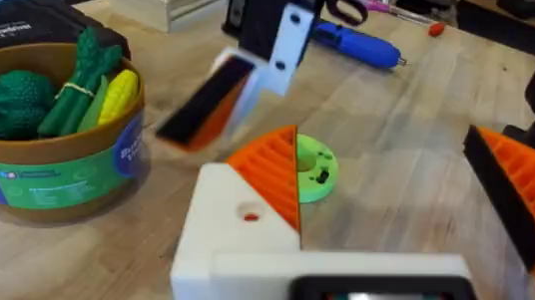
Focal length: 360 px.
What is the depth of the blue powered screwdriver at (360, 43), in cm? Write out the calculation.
Real size ≈ 4.2 cm
Edge pixels: (356, 57), (364, 34)
Apparent size = √((364 - 356)² + (57 - 34)²) = 24 px
Distance from the camera = focal length · real size / apparent size = 360 · 4.2 / 24 = 63.0 cm
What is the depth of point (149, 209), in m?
0.324
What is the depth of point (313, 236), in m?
0.335
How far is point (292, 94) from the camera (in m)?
0.518
